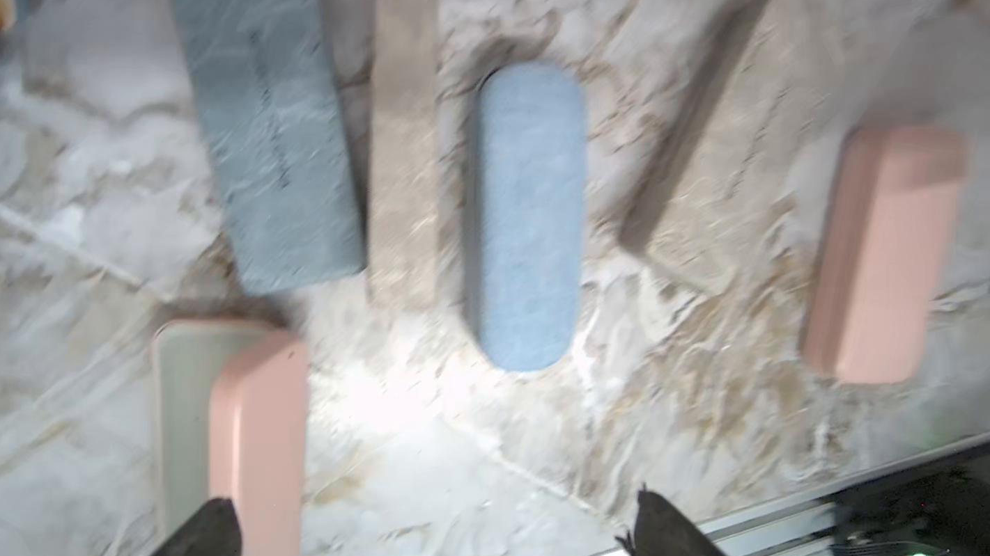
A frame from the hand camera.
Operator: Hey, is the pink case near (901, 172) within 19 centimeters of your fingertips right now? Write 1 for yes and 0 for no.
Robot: 0
